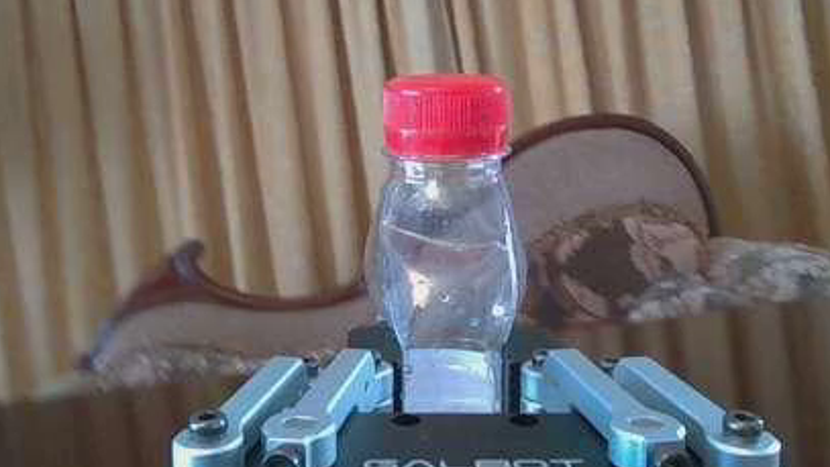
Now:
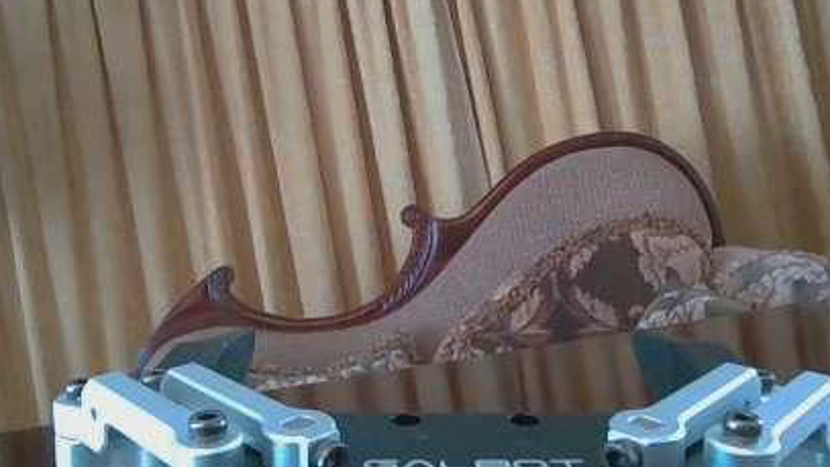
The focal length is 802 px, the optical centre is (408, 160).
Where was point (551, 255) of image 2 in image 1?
[540, 240]
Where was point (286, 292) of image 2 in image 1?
[259, 270]
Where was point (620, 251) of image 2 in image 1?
[613, 238]
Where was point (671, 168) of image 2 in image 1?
[667, 153]
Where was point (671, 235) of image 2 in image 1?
[667, 223]
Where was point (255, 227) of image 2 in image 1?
[230, 201]
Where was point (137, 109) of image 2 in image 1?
[110, 73]
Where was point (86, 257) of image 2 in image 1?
[51, 227]
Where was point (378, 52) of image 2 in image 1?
[365, 22]
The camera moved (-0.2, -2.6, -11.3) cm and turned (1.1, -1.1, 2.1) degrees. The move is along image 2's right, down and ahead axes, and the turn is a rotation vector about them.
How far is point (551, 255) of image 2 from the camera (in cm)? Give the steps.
Match in image 1: (540, 240)
Lens distortion: small
Without the rotation = (540, 240) rotated by (-1.1, 1.1, -2.1) degrees = (559, 251)
Disparity in x = 559 - 551 = 8 px, too small to triangulate
Estimated depth ≈ 192.2 cm
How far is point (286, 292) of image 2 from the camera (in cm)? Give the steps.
Match in image 1: (259, 270)
Lens distortion: small
Without the rotation = (259, 270) rotated by (-1.1, 1.1, -2.1) degrees = (279, 290)
Disparity in x = 279 - 286 = -7 px, too small to triangulate
Estimated depth ≈ 276.8 cm
